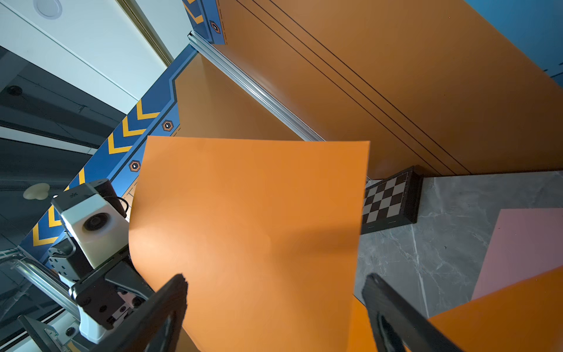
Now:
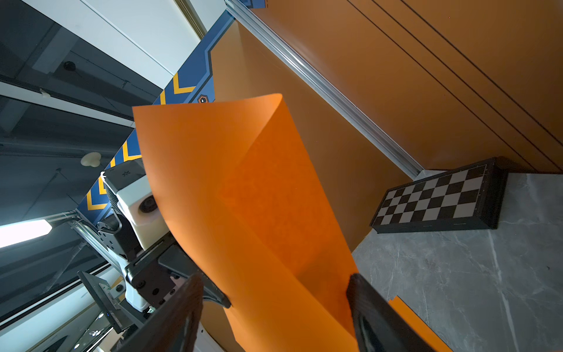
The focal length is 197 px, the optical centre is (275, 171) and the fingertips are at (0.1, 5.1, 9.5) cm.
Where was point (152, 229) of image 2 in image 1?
[100, 247]
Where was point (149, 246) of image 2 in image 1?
[98, 264]
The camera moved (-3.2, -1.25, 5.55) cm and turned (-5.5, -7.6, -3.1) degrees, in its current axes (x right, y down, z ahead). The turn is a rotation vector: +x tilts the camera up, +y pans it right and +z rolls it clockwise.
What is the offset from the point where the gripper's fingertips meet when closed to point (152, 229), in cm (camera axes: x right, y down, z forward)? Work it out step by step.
Match in image 1: (100, 247)
Lens distortion: small, but non-square pixels can throw off triangulation
Depth ≈ 20.7 cm
Right of the camera ≈ -12.9 cm
Down from the camera ≈ 5.7 cm
From the fingertips = (right, down, depth) − fingertips = (-12.9, 5.7, 20.7) − (0.1, 5.1, 9.5) = (-13.0, 0.6, 11.2) cm
Between the fingers? no
